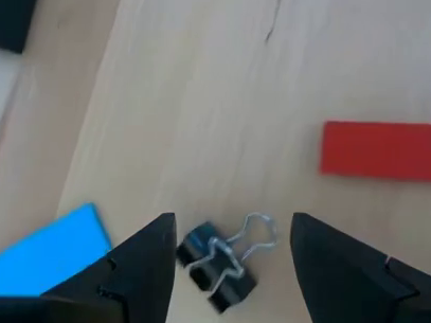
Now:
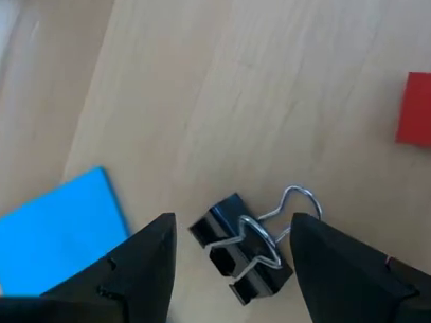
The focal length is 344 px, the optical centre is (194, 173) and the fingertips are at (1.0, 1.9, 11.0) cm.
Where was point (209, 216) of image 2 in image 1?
[187, 241]
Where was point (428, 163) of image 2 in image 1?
[345, 189]
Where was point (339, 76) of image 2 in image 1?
[276, 124]
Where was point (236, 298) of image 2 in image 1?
[213, 309]
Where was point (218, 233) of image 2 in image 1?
[195, 254]
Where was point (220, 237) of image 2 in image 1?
[196, 258]
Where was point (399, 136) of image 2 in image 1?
[323, 167]
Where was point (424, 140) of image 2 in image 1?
[344, 169]
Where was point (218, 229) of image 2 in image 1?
[194, 251]
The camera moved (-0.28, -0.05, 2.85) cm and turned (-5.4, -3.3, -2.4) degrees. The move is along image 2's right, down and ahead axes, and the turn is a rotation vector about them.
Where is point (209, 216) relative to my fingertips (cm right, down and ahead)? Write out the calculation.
Match in image 1: (187, 241)
Lens distortion: small
Corrected for the turn = (187, 241) rotated by (5.4, 3.3, 2.4) degrees = (205, 208)
Parallax in y = 208 - 216 = -8 px, too small to triangulate
Depth by eye ≈ 11.6 cm
Right of the camera = (x - centre x) * depth / focal length = (209 - 194) * 11.6 / 344 = 0.5 cm
Down from the camera = (y - centre y) * depth / focal length = (216 - 173) * 11.6 / 344 = 1.4 cm
Offset = (right, down, depth) - fingertips = (0.5, 1.4, 11.6) - (1.0, 1.9, 11.0) = (-0.5, -0.5, 0.6) cm
Is that point where the fingertips would close? maybe
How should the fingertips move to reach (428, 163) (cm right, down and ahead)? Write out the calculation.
Match in image 1: (345, 189)
Lens distortion: small
Corrected for the turn = (345, 189) rotated by (5.4, 3.3, 2.4) degrees = (369, 163)
Parallax in x = 369 - 428 = -59 px
Pixels from centre = 369 - 194 = 175 px
Depth = (focal length * move right - pixels from centre * move ahead) / parallax = (344 * (-0.28) - 175 * 2.85) / (-59) = (-96.32 - 498.75) / (-59) = -595.07 / (-59) = 10.1 cm
Right of the camera = (x - centre x) * depth / focal length = (428 - 194) * 10.1 / 344 = 6.9 cm
Down from the camera = (y - centre y) * depth / focal length = (163 - 173) * 10.1 / 344 = -0.3 cm
Offset = (right, down, depth) - fingertips = (6.9, -0.3, 10.1) - (1.0, 1.9, 11.0) = (5.9, -2.2, -0.9) cm
Is that point where the fingertips would close? no
